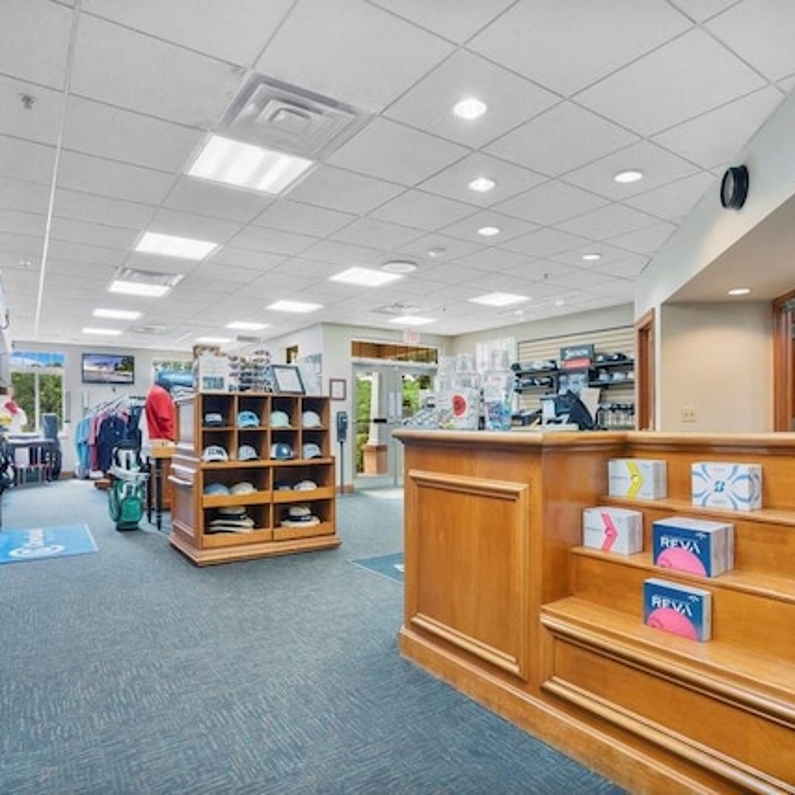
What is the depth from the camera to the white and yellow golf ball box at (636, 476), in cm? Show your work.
Edges: (607, 479), (666, 479)
True size across the line of sight ≈ 25.1 cm
Size in pixels = 666 − 607 = 59 px
Focal length ≈ 590 px
Depth = focal length × true size ÷ size in pixels = 590 × 25.1 ÷ 59 = 251.0 cm
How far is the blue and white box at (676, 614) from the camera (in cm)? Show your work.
Edges: (642, 609), (711, 609)
True size across the line of sight ≈ 24.9 cm
Size in pixels = 711 − 642 = 69 px
Depth = focal length × true size ÷ size in pixels = 590 × 24.9 ÷ 69 = 212.9 cm
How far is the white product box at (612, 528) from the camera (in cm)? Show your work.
Edges: (582, 531), (643, 531)
True size across the line of sight ≈ 24.9 cm
Size in pixels = 643 − 582 = 61 px
Depth = focal length × true size ÷ size in pixels = 590 × 24.9 ÷ 61 = 240.8 cm
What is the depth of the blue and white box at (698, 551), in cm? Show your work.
Edges: (652, 547), (734, 547)
True size across the line of sight ≈ 29.8 cm
Size in pixels = 734 − 652 = 82 px
Depth = focal length × true size ÷ size in pixels = 590 × 29.8 ÷ 82 = 214.4 cm
